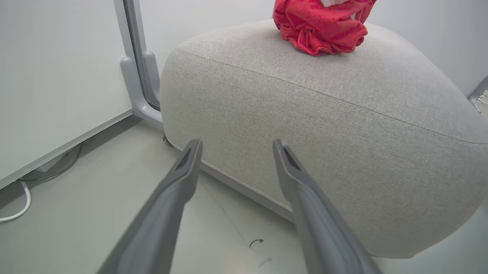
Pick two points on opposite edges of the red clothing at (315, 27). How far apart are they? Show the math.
Physical size ≈ 14.2 cm
Endpoints: (277, 27), (365, 27)
Apparent size = 365 - 277 = 88 px
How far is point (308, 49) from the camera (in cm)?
28.9
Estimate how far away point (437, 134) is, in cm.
20.3
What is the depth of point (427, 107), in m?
0.219
